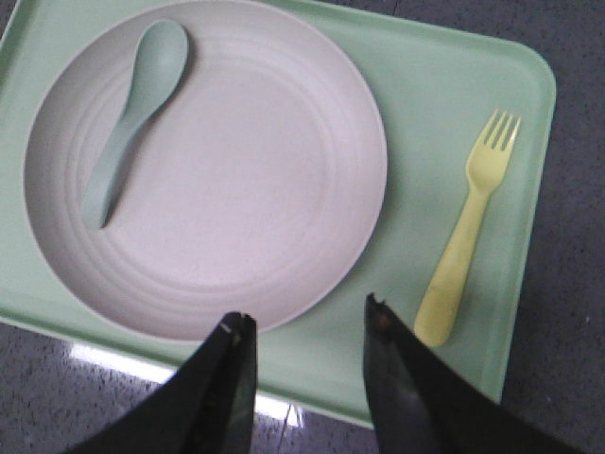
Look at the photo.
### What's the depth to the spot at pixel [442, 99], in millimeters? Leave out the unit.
318

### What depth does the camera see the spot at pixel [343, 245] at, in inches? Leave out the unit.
11.3

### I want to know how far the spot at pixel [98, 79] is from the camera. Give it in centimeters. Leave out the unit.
31.2

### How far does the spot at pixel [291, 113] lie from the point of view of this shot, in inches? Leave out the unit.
12.5

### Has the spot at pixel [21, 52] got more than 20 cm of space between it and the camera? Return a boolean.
true

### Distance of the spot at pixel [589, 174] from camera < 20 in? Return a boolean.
true

